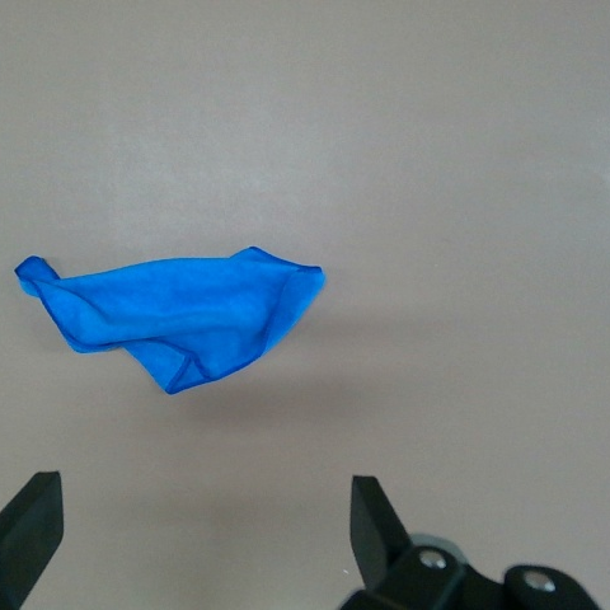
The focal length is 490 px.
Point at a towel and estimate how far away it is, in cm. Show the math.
Location: (196, 318)
Edges: (169, 259), (175, 393)
Span in the image = √((175 − 169)² + (393 − 259)²) = 134 px
Actual span ≈ 15.1 cm
Depth = focal length × actual span ÷ span in the image = 490 × 15.1 ÷ 134 = 55.2 cm
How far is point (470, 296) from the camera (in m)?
0.562
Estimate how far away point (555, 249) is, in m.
0.555
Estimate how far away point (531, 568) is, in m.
0.100
